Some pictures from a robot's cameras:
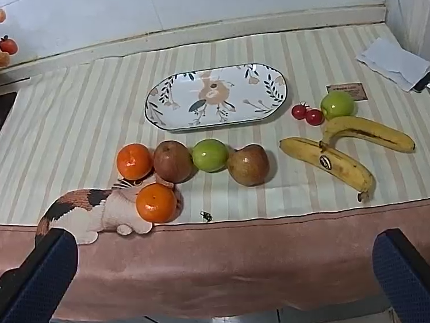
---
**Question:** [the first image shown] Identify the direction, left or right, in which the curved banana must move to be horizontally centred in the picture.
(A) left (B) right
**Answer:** (A)

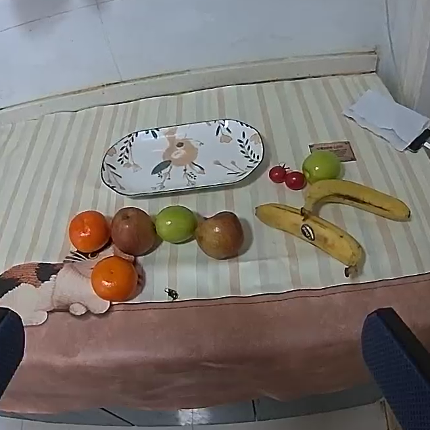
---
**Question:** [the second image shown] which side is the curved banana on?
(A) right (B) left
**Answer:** (A)

